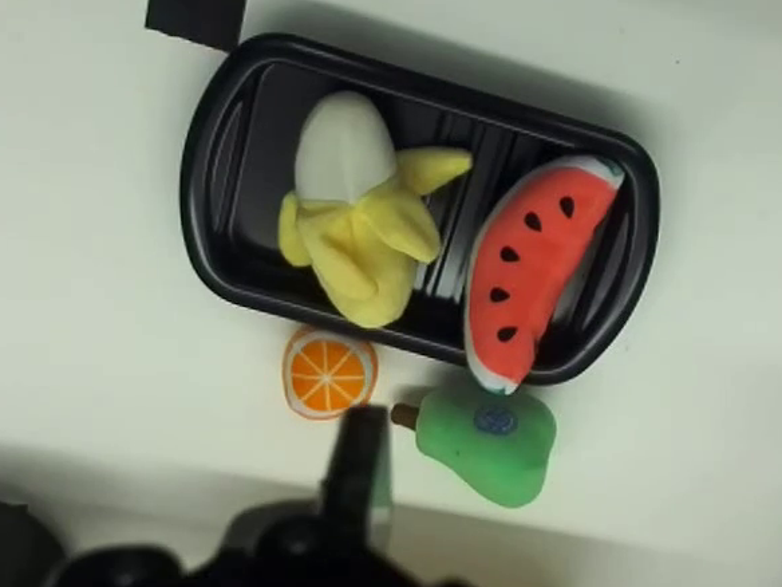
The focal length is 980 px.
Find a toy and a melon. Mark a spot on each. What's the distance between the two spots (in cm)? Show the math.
Toy: at (358, 232), depth ≈ 50.9 cm
Melon: at (537, 235), depth ≈ 51.5 cm
Gap in the image plane ≈ 9.3 cm
Depth gap = 51.5 − 50.9 = 0.6 cm
Total distance = √(gap in the image plane² + depth gap²) = √(9.3² + 0.6²) = 9.3 cm
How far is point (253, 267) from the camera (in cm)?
56.2
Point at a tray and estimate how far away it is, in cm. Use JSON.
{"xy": [280, 71], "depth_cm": 51.9}
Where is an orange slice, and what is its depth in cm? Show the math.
Pixel: (328, 359)
Edges: (282, 368), (374, 386)
Size in the image = √((374 − 282)² + (386 − 368)²) = 94 px
Actual size ≈ 5.4 cm
Distance from the camera = focal length × actual size ÷ size in the image = 980 × 5.4 ÷ 94 = 56.3 cm
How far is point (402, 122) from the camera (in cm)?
53.0
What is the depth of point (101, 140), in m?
0.546
